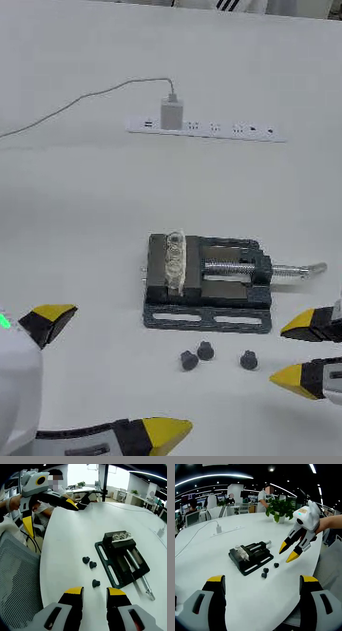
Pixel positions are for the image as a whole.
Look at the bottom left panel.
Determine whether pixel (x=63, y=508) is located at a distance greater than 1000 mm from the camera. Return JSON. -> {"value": false}
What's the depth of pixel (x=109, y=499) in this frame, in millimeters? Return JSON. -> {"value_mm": 3454}
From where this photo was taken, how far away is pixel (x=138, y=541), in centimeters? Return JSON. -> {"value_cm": 23.7}
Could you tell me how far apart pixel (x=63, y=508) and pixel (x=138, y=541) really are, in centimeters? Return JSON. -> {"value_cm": 53.1}
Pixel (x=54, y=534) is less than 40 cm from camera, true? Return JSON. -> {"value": true}
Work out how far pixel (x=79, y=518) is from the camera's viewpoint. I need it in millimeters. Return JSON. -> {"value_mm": 355}
